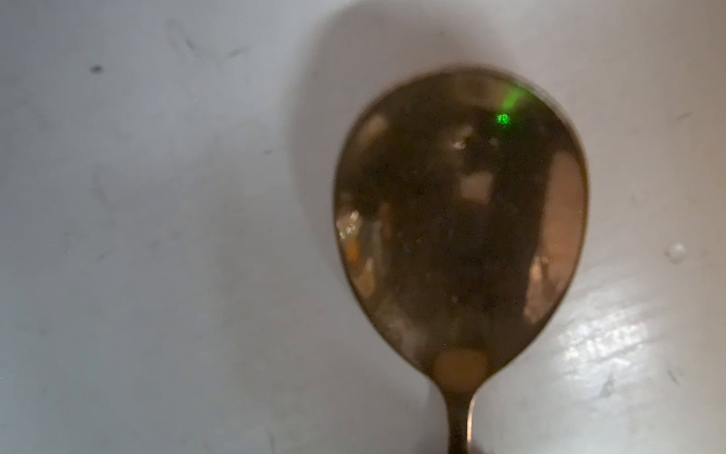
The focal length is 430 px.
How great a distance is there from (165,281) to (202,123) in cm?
2.6

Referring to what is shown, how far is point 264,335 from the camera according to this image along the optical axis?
79mm

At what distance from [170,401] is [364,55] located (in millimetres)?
66

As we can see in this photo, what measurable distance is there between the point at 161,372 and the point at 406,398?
43 mm

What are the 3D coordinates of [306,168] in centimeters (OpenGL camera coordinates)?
(-0.8, 0.8, -7.0)

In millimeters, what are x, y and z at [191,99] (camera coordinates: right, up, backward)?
(-24, 17, -70)

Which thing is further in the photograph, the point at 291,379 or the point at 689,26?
the point at 291,379

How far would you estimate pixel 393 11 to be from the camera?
61 millimetres

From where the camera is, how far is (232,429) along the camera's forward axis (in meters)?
0.085

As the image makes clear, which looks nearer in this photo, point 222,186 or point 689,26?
point 689,26

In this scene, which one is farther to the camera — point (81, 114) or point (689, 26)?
point (81, 114)

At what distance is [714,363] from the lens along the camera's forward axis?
0.065m

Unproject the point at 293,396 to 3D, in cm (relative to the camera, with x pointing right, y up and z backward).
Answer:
(-1.2, -2.9, -8.1)

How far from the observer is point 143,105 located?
7.2 centimetres

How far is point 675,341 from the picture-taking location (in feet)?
0.214

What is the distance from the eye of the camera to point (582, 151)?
6.0 cm

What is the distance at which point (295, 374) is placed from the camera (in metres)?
0.080

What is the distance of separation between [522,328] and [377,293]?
0.024m

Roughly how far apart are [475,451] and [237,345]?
0.154ft

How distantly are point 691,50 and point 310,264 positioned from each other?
64mm

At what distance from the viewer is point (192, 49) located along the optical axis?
0.224 ft
